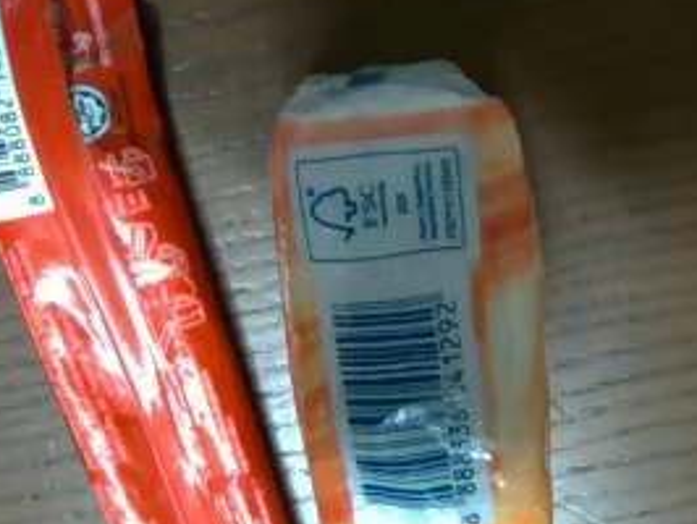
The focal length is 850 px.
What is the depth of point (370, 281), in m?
0.085
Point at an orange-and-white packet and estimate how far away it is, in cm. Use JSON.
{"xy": [404, 221], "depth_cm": 8.3}
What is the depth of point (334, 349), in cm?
8.8
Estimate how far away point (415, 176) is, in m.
0.081
